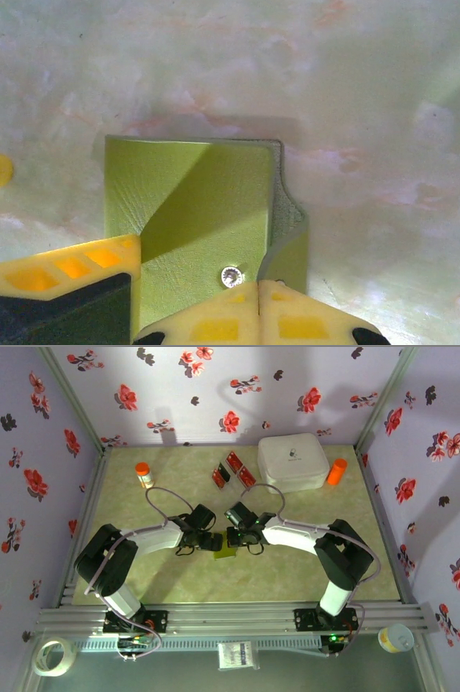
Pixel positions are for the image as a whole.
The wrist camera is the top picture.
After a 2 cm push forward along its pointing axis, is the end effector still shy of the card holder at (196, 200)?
Yes
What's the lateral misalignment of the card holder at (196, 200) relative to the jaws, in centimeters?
left by 2.3
